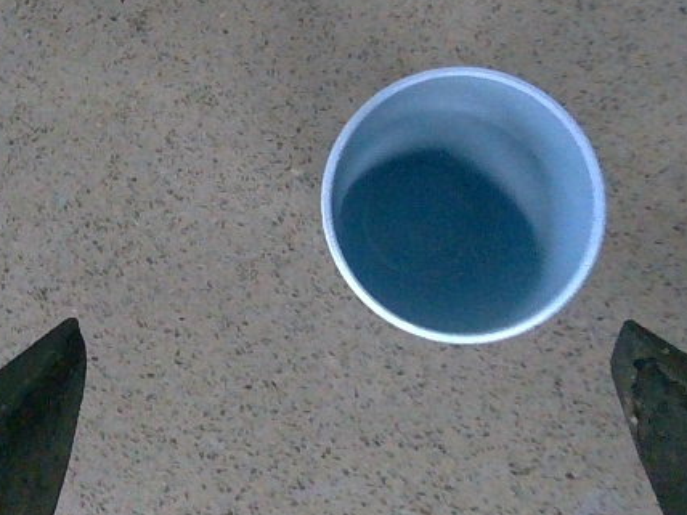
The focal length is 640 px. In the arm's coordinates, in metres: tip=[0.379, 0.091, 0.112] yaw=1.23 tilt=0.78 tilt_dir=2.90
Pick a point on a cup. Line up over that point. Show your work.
Cup: pixel (464, 194)
Where the gripper would land: (338, 361)
Error right in the image: about 0.055 m
Error up in the image: about 0.070 m
Image right, in the arm's axes = (cos(yaw), sin(yaw)) = (cos(1.23), sin(1.23)) = (0.334, 0.942)
Image up, in the arm's axes = (-sin(yaw), cos(yaw)) = (-0.942, 0.334)
Move = error right * image right + error up * image up = 0.055 * (0.334, 0.942) + 0.070 * (-0.942, 0.334) = (-0.048, 0.075) m
New position = tip + move = (0.379, 0.091) + (-0.048, 0.075) = (0.331, 0.166) m
Distance to move = sqrt((-0.048)^2 + 0.075^2) = 0.089 m
Lined up before moving (within 0.02 m)? 0.089 >= 0.02, so no
